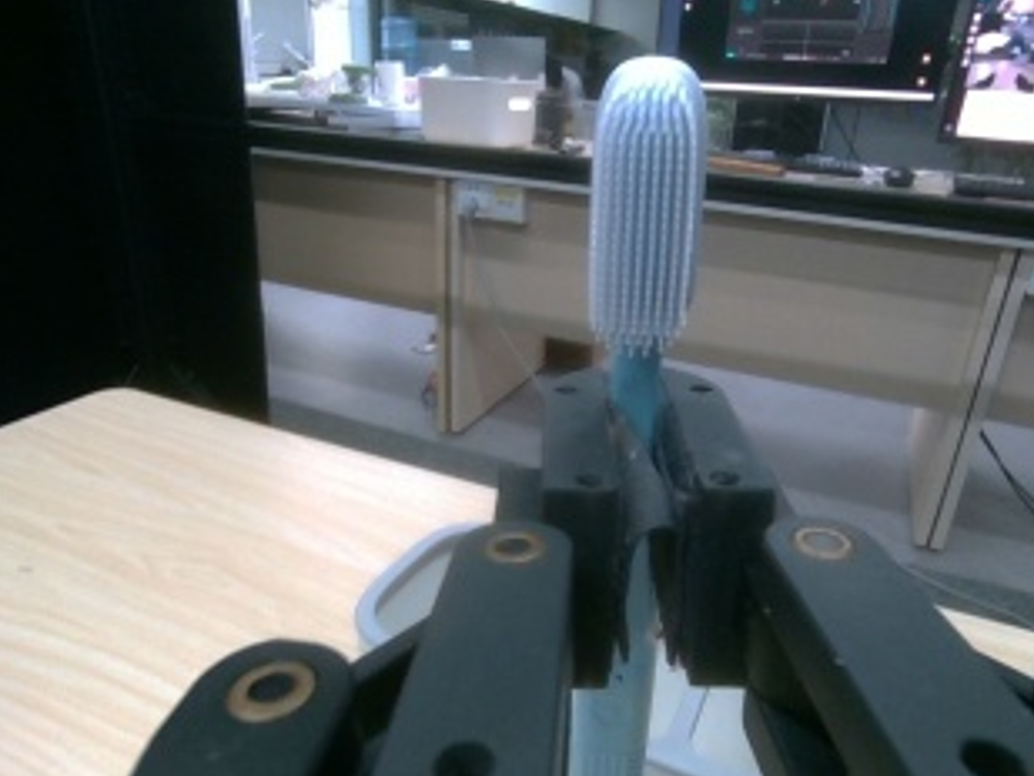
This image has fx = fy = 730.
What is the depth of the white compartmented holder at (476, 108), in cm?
163.9
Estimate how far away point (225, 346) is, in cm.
145.5
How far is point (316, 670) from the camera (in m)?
0.058
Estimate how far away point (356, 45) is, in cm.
460.1
